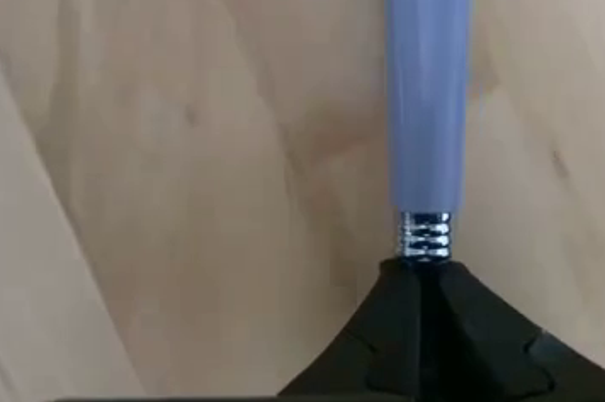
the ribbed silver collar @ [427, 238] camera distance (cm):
10.6
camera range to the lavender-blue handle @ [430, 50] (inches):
4.1
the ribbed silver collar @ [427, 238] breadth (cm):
1.0
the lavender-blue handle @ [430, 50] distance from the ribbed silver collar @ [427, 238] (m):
0.036
